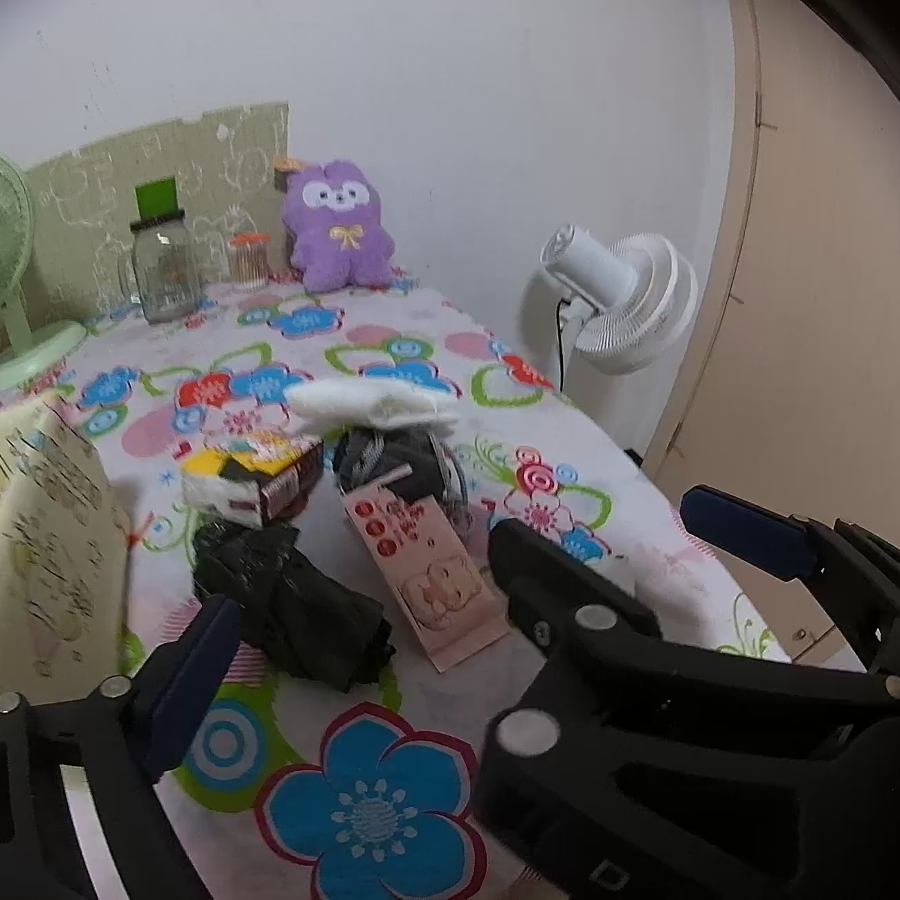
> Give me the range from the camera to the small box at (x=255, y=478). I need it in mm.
~192 mm
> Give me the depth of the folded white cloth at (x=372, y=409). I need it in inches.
~8.1 in
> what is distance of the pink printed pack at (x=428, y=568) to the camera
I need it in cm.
~18.7 cm
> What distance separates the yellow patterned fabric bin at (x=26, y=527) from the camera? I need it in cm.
~10.8 cm
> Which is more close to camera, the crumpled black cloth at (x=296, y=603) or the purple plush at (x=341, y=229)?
the crumpled black cloth
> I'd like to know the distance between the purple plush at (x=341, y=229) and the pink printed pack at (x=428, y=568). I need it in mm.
~470 mm
